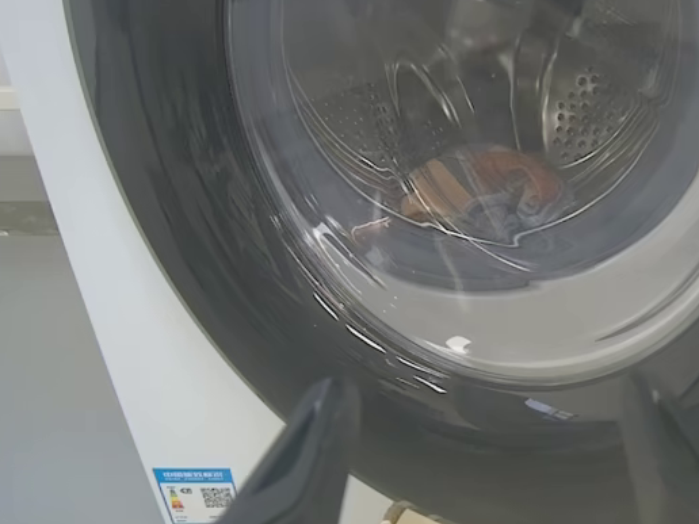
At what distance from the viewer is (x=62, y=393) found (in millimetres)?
894

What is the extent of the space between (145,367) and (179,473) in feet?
0.36

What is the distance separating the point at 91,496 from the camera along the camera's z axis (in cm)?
75.3

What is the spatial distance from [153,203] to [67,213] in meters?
0.08

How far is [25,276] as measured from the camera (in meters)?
1.14

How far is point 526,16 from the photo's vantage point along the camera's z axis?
41.1 centimetres

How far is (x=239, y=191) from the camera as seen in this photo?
443 millimetres

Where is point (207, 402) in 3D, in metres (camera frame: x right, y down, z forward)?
(-0.106, 0.111, 0.551)

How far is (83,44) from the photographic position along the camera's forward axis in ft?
1.33

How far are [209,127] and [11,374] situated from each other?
642mm

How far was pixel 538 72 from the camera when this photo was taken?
1.401 ft

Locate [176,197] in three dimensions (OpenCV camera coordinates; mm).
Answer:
(-101, -39, 439)

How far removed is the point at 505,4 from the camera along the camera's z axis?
411 mm

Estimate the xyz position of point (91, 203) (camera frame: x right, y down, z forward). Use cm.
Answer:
(-16.2, -3.7, 47.8)

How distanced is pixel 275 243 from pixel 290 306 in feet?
0.14

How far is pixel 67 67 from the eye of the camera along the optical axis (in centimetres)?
43.6

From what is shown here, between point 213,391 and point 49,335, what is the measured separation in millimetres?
535

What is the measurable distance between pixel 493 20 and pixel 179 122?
202mm
